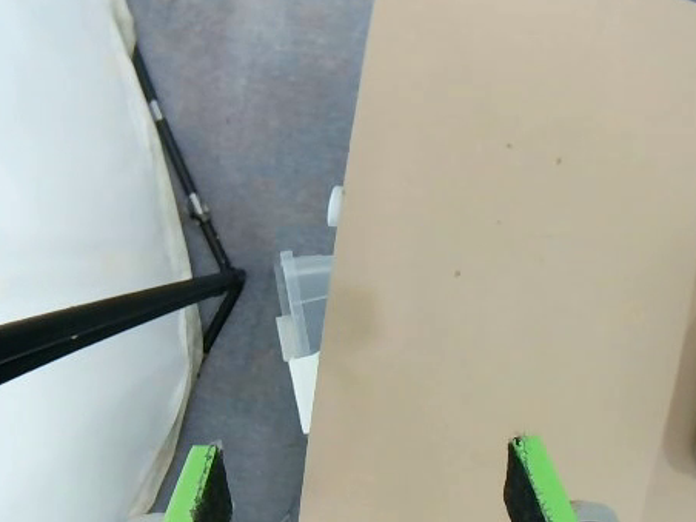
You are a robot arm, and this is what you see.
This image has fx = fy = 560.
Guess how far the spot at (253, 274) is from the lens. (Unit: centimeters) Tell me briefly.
Depth: 125.3 centimetres.
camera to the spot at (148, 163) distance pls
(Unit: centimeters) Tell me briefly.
Maybe 116.6 centimetres.
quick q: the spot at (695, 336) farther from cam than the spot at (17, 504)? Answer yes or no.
No
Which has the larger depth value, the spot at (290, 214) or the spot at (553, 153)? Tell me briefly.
The spot at (290, 214) is farther.
